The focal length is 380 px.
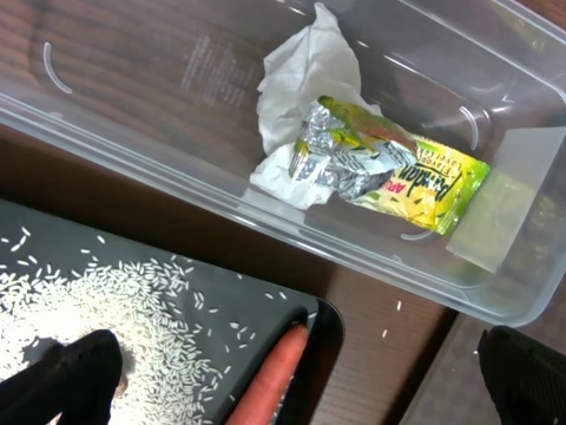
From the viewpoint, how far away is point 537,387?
0.235 ft

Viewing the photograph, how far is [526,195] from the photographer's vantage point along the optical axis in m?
0.216

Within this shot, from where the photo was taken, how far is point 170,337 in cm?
26.8

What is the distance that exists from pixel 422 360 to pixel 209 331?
162 millimetres

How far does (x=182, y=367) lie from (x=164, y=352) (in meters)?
0.017

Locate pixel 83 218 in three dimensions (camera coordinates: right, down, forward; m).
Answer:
(-0.132, 0.004, 0.259)

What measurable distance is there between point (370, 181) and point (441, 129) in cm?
8.2

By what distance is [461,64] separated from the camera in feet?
0.736

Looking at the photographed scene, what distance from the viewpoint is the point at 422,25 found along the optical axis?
0.201m

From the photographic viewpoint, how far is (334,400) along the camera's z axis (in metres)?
0.288

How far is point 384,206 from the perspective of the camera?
0.251 m

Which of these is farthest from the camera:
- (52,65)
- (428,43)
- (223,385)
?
(223,385)

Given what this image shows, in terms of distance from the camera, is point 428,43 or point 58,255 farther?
point 58,255

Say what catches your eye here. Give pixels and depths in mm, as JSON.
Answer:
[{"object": "crumpled white-yellow-green wrapper", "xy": [386, 165], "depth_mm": 179}, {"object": "carrot", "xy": [280, 372], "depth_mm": 262}]

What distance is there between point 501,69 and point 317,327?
0.654ft

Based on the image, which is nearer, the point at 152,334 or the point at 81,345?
the point at 81,345

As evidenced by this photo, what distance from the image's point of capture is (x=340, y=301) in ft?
0.909

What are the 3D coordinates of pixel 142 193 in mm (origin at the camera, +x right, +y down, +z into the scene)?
(-93, -13, 259)
